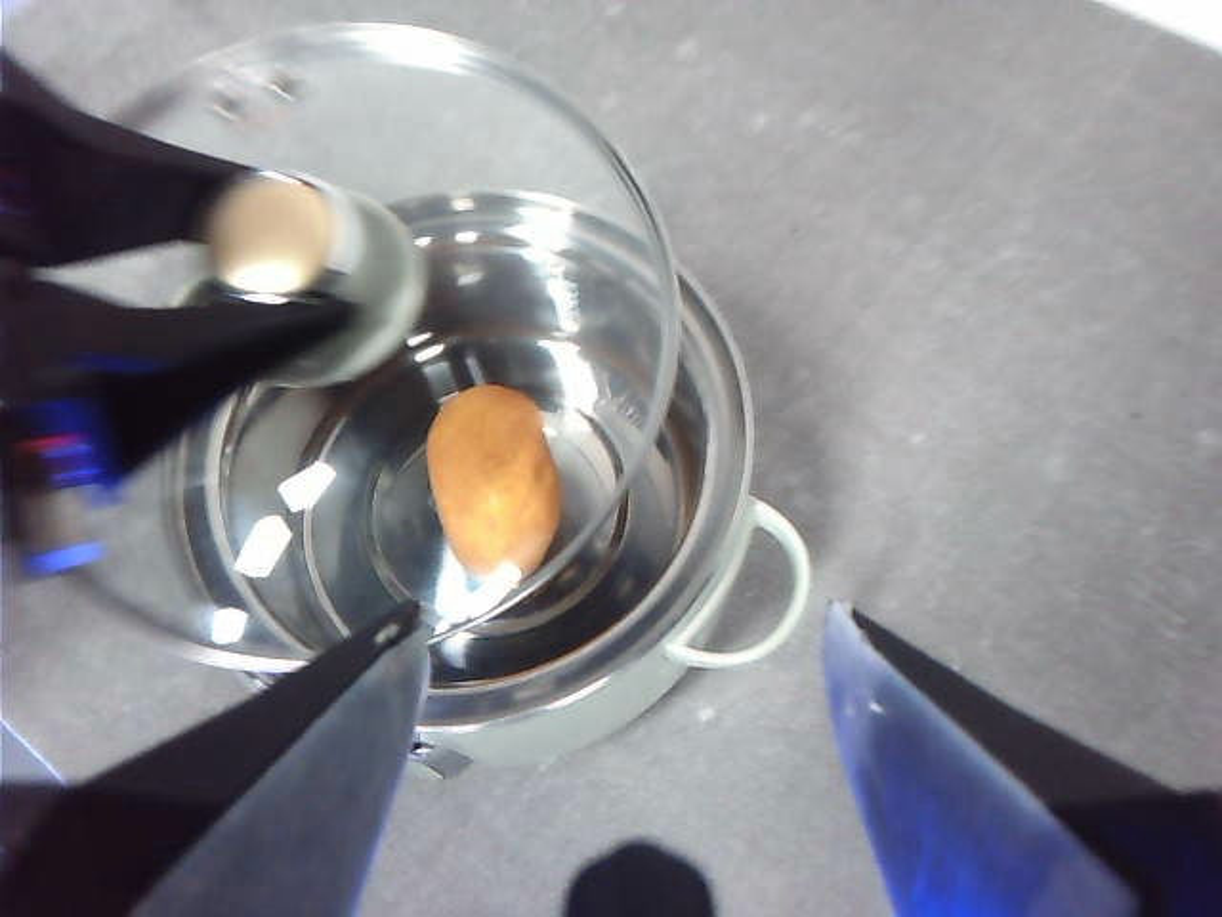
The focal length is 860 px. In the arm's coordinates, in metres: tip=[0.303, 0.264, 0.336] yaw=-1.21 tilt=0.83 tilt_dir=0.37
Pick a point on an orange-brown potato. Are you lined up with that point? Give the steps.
Orange-brown potato: at (493, 478)
Going straight down, the gripper lands at: (618, 797)
Error right in the picture ≈ -0.056 m
Error up in the picture ≈ 0.115 m
Picture right, in the arm's axes = (cos(yaw), sin(yaw)) = (cos(-1.21), sin(-1.21)) = (0.353, -0.936)
Picture up, in the arm's axes = (-sin(yaw), cos(yaw)) = (0.936, 0.353)
Move = error right · picture right + error up · picture up = -0.056 · (0.353, -0.936) + 0.115 · (0.936, 0.353) = (0.088, 0.093) m
Target = tip + move = (0.303, 0.264) + (0.088, 0.093) = (0.391, 0.357) m
Length of the move = √(0.088² + 0.093²) = 0.128 m
Lined up (within 0.02 m)? 0.128 ≥ 0.02, so no
